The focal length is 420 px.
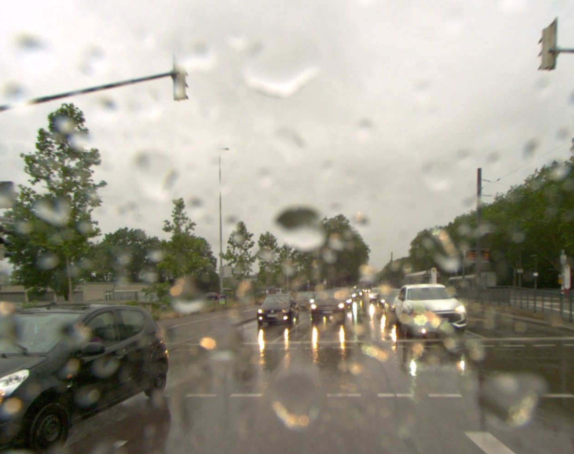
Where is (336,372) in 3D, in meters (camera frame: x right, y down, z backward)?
(1.02, 3.02, -8.24)

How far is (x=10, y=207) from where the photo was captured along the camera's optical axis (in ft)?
32.7

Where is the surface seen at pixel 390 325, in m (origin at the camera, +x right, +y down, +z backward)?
(4.60, 4.36, -17.75)

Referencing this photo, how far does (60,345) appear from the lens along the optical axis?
18.0ft

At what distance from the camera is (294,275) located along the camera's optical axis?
2531 inches

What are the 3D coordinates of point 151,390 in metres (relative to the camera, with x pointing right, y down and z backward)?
(-1.98, 2.40, -5.89)

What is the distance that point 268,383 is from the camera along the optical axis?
23.7ft

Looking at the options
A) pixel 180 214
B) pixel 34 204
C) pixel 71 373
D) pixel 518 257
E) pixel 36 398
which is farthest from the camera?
pixel 518 257

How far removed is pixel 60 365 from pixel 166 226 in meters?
24.7

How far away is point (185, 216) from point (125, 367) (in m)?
23.5

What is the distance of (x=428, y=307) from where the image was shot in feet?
41.6

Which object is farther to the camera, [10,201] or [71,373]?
[10,201]

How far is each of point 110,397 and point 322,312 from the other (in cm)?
1735

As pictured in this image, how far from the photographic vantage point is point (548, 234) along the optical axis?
57.5 m

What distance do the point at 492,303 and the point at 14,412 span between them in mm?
22883

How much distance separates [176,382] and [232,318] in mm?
15861

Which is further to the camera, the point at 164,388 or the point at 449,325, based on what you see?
the point at 449,325

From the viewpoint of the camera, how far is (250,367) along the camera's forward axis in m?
8.83

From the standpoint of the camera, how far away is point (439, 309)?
12.3 metres

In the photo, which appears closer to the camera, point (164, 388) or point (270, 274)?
point (164, 388)

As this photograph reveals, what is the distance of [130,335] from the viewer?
6.12 meters

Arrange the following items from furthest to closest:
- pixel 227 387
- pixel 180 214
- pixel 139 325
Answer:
pixel 180 214, pixel 227 387, pixel 139 325

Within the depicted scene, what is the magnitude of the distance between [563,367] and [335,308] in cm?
1063
